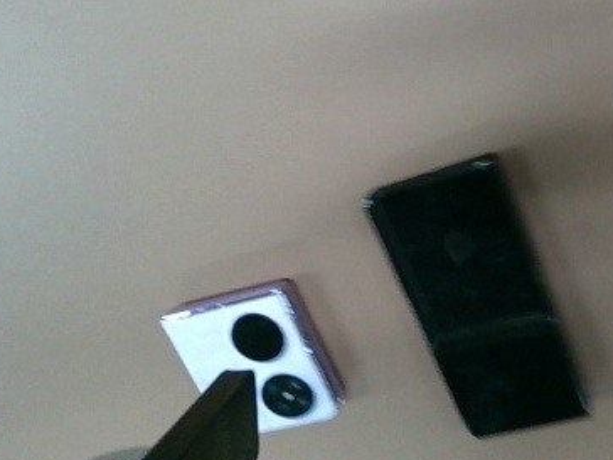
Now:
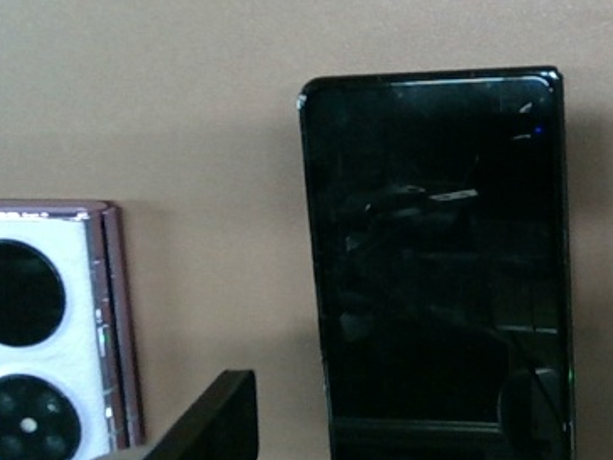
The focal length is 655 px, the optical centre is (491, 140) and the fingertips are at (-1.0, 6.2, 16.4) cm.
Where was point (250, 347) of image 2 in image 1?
[385, 340]
